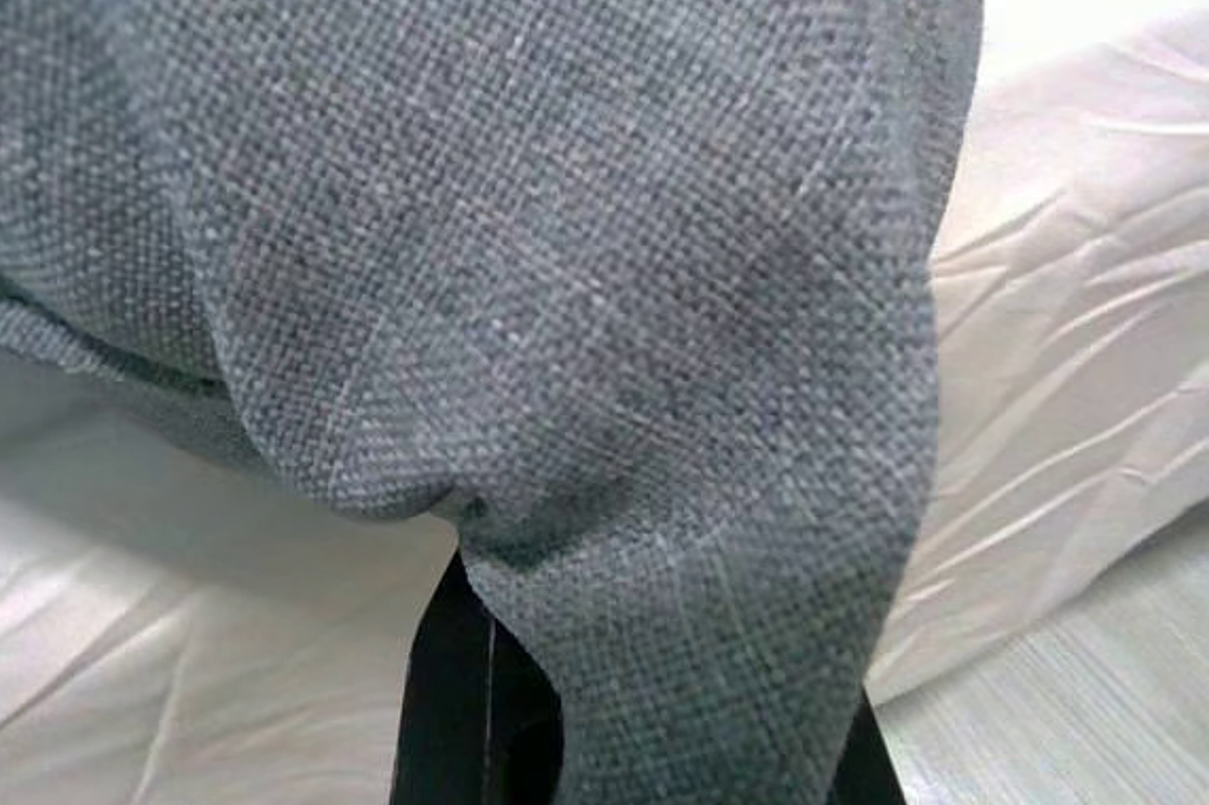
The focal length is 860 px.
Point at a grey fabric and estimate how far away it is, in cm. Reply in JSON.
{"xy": [504, 172], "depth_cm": 5.8}
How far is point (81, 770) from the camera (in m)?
0.164
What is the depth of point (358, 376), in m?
0.062
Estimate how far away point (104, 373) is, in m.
0.073
